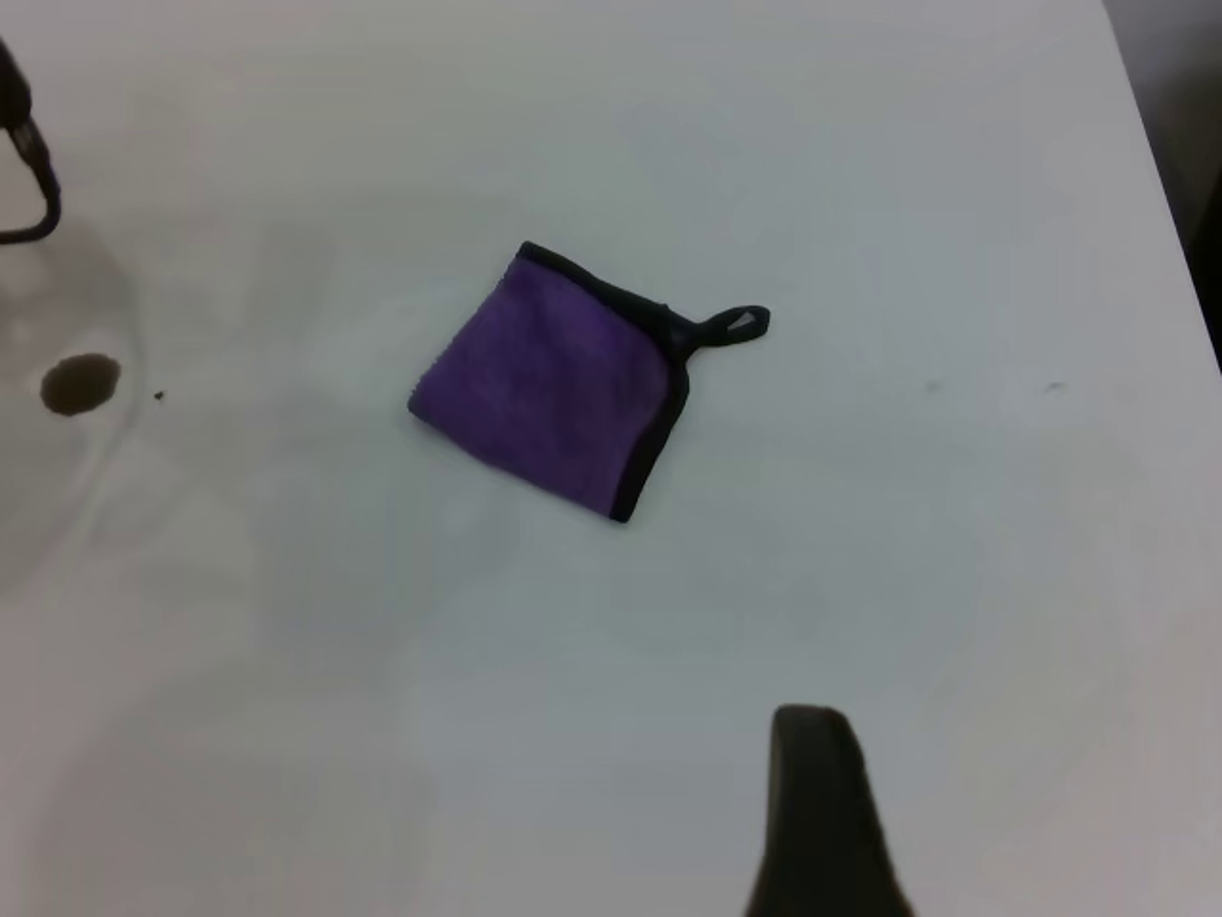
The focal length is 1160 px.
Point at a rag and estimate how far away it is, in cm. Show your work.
Position in the image: (545, 394)
Endpoints: (492, 291), (674, 424)
Apparent size = √((674 - 492)² + (424 - 291)²) = 225 px
Actual size ≈ 11.4 cm
Depth = focal length · actual size / apparent size = 1160 · 11.4 / 225 = 58.8 cm
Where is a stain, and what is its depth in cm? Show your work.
Position in the image: (81, 384)
Endpoints: (41, 384), (117, 384)
Apparent size = 117 - 41 = 76 px
Actual size ≈ 3.5 cm
Depth = focal length · actual size / apparent size = 1160 · 3.5 / 76 = 53.4 cm
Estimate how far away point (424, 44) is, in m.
0.683
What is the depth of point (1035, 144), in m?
0.657
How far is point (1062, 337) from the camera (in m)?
0.587
